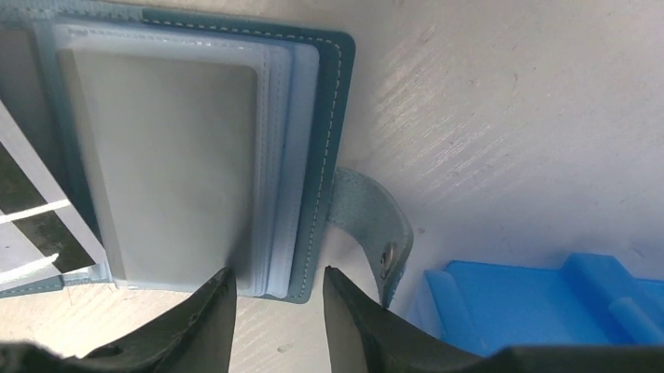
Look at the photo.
With the camera turning rightward, would whatever is at the centre of the current view leave the shot earlier or later than the blue bin at (489, 307)?
A. later
B. earlier
=> B
Relative to the blue bin at (489, 307), is steering to the right a move away from or toward it?
A. toward
B. away from
=> A
